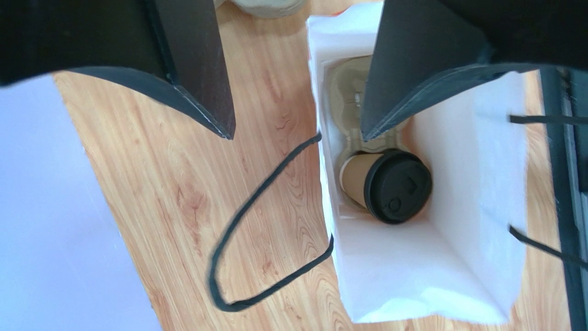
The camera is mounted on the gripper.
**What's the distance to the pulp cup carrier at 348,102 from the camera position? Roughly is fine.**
423 mm

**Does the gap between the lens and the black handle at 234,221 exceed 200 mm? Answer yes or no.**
yes

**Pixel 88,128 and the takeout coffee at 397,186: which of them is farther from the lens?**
pixel 88,128

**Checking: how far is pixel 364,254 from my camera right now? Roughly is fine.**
291 mm

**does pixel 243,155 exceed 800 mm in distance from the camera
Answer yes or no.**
no

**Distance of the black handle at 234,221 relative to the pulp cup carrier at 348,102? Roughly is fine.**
265 mm

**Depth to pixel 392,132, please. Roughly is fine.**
440 mm

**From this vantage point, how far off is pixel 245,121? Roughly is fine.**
461 mm

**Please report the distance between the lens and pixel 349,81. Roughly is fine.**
406 mm

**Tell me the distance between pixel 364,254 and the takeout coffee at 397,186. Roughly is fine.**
91 mm

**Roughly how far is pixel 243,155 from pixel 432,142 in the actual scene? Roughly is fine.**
277 mm

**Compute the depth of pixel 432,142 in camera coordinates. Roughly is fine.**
332 mm

